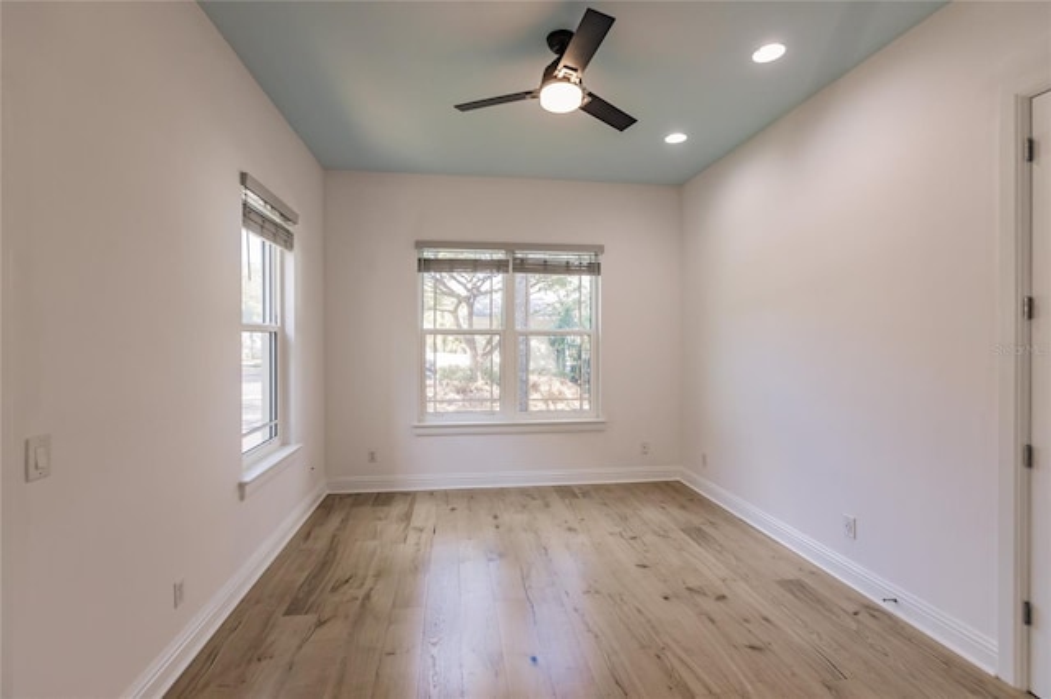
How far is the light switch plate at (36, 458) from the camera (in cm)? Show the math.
Opposite edges: (37, 435), (37, 480)
Real size ≈ 12.0 cm
Size in the image = 480 - 435 = 45 px
Focal length ≈ 480 px
Depth = focal length · real size / size in the image = 480 · 12.0 / 45 = 128.0 cm
